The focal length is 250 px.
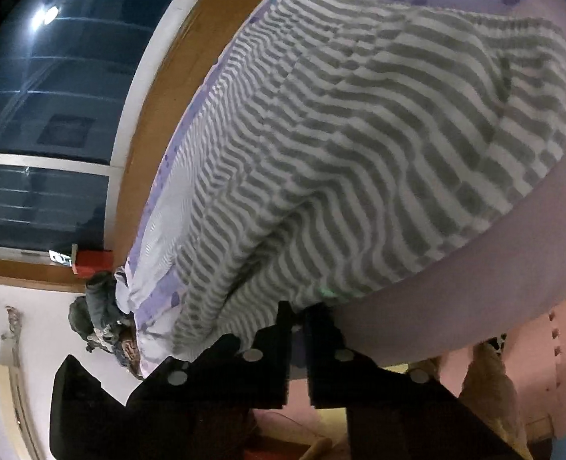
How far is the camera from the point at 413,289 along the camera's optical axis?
0.100m

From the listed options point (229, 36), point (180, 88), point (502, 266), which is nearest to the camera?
point (502, 266)

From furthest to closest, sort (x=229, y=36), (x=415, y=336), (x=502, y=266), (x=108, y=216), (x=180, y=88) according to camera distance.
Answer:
(x=108, y=216)
(x=180, y=88)
(x=229, y=36)
(x=415, y=336)
(x=502, y=266)

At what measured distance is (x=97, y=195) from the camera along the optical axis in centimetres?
64.6

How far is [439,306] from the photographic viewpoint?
0.298 feet

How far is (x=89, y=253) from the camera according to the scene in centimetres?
87.2

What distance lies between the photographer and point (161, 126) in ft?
1.315

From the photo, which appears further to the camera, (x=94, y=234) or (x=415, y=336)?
(x=94, y=234)

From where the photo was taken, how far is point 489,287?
0.075 meters

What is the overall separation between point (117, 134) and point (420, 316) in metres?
0.668

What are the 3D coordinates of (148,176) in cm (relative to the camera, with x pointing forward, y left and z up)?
(49.9, 31.0, 12.7)

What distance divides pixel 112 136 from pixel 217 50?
0.372m

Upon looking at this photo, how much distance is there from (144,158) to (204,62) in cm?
24.6

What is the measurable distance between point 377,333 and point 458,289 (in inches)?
1.89

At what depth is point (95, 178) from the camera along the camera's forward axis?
1.908ft

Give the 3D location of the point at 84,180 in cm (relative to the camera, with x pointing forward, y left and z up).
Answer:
(57.0, 61.6, 16.4)

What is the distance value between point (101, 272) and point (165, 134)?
0.844 meters

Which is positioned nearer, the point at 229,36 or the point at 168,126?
the point at 229,36

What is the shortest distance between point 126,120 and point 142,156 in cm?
12.4

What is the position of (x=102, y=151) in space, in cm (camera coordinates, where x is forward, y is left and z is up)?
(50.0, 47.8, 21.5)

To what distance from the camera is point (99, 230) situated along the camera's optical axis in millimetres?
799

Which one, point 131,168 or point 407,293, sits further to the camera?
point 131,168

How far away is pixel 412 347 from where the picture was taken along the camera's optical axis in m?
0.099
